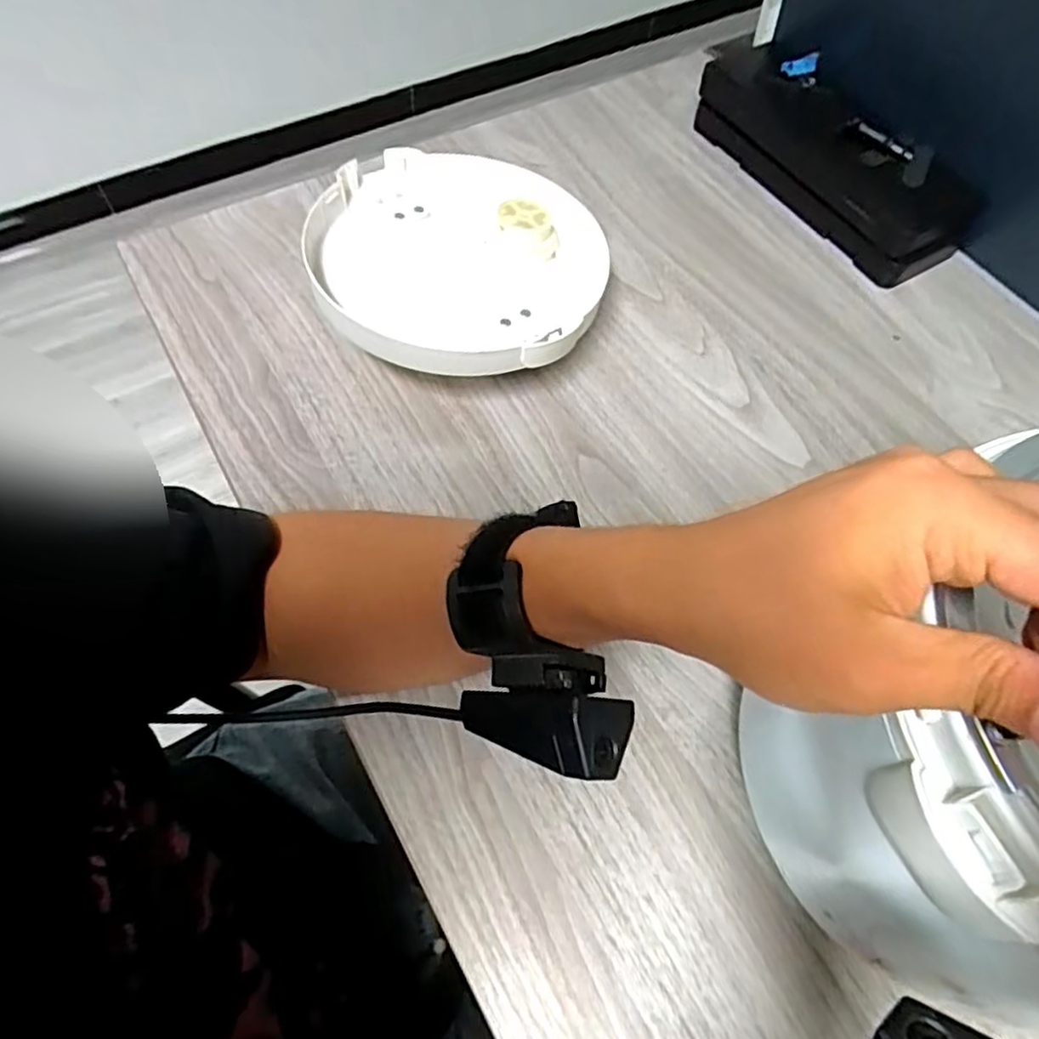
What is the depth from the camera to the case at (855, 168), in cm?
56.0
